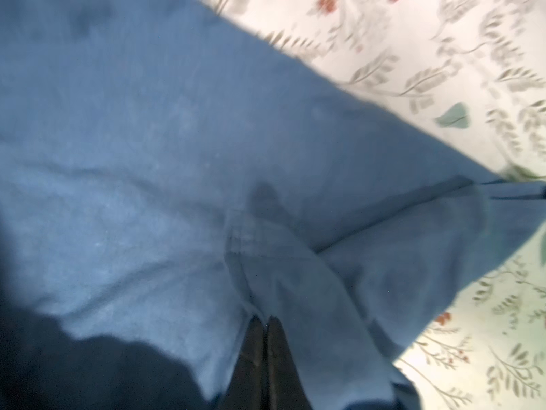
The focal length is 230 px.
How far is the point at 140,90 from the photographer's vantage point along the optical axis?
4.70 inches

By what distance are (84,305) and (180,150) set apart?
88mm

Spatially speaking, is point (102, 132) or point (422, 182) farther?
point (422, 182)

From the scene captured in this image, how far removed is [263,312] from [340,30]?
16.7 centimetres

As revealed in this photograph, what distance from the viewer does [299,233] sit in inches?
5.55

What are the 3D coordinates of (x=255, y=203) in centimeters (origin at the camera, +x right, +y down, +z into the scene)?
(-1.1, -0.1, 13.4)

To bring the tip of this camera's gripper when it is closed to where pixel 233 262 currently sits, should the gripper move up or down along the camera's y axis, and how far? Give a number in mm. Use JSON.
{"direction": "up", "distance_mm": 19}

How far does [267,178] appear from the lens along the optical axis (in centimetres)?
13.6

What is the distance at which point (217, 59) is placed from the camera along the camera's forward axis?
0.425ft

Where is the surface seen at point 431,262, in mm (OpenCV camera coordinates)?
(97, 33, 144)

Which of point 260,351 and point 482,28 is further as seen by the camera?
point 482,28

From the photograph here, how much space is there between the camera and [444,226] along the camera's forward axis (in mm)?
145

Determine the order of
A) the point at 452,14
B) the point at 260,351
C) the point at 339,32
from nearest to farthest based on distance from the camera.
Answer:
the point at 260,351
the point at 339,32
the point at 452,14

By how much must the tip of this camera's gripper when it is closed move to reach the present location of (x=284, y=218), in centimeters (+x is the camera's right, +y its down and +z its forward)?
(1.0, -4.1, 4.3)

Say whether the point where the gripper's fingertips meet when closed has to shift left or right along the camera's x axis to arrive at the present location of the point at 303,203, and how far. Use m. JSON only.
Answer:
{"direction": "right", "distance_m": 0.022}

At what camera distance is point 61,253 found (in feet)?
0.36

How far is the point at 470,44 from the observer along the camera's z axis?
17.4 centimetres

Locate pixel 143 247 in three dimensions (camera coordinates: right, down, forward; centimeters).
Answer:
(-6.8, 2.1, 12.0)

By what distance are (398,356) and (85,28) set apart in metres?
0.25

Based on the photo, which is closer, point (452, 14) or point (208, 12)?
point (208, 12)

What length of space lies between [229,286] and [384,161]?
12.5 centimetres

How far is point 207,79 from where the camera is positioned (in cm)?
12.8

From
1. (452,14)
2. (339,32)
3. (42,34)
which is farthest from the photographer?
(452,14)

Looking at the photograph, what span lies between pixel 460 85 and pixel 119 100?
22.8cm

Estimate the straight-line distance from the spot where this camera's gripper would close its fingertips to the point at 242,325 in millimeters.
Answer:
40

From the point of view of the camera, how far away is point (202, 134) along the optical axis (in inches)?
5.01

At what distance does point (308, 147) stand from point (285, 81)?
0.04 meters
